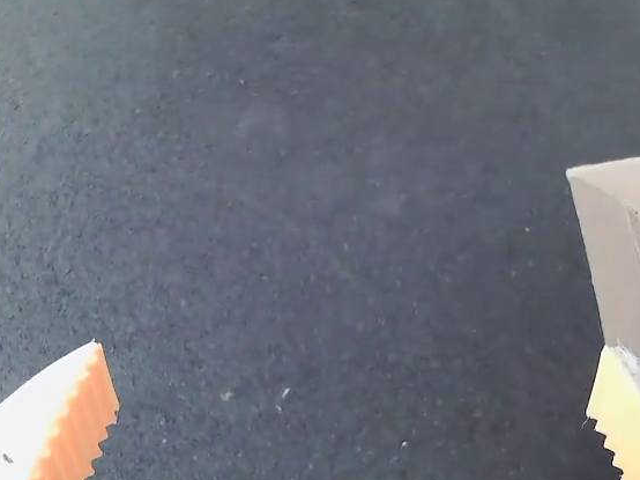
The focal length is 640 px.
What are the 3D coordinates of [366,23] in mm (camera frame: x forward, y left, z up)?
(336, -25, 120)

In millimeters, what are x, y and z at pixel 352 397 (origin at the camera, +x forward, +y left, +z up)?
(268, -14, -67)

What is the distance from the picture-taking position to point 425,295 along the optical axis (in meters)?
0.283

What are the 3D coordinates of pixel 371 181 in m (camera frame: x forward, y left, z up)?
(0.303, -0.024, 0.028)

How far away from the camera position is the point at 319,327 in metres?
0.279

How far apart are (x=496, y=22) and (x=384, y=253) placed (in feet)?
0.514

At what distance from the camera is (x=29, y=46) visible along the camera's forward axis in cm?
34.3

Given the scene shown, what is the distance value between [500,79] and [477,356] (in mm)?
149

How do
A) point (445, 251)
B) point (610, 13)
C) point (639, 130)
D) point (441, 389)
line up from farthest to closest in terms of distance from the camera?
point (610, 13) > point (639, 130) > point (445, 251) > point (441, 389)

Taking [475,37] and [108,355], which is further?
[475,37]

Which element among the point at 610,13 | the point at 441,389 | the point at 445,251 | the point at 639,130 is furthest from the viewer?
the point at 610,13

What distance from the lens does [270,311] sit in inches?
11.11

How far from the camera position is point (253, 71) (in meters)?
0.326

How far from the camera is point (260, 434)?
264 millimetres

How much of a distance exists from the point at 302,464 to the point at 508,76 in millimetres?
223

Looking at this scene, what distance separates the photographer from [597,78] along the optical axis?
322 millimetres

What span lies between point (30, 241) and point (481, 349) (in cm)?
22.9

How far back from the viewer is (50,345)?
27.9 cm

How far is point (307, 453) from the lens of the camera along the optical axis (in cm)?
26.0

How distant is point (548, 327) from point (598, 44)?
17.8 cm

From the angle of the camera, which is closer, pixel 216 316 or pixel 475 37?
pixel 216 316

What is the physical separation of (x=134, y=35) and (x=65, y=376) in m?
0.277
